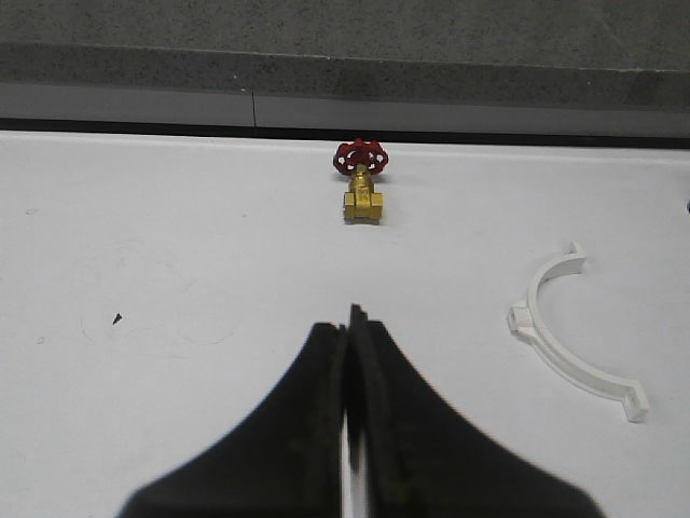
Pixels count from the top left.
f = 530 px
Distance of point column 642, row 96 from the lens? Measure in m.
The camera is 0.526 m from point column 642, row 96.
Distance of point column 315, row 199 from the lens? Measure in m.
The camera is 0.498 m from point column 315, row 199.
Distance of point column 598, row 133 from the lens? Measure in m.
The camera is 0.577 m from point column 598, row 133.
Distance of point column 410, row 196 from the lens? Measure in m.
The camera is 0.507 m from point column 410, row 196.
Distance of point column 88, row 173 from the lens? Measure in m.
The camera is 0.505 m from point column 88, row 173.
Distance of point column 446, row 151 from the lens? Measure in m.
The camera is 0.559 m from point column 446, row 151.
